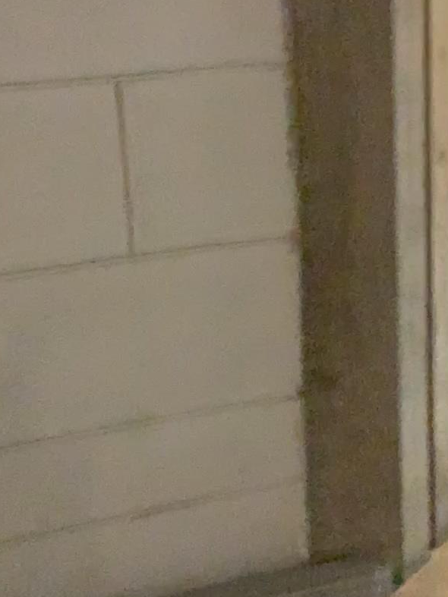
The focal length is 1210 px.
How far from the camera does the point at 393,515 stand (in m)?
2.93

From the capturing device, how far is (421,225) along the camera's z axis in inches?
111

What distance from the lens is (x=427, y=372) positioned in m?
2.94

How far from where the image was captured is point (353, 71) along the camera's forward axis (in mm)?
2646

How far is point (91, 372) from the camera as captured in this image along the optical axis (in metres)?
2.73

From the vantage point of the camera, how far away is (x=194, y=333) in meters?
2.79

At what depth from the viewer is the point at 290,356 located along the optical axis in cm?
289

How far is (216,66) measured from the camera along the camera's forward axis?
265 cm

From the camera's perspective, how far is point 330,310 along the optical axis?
283 cm
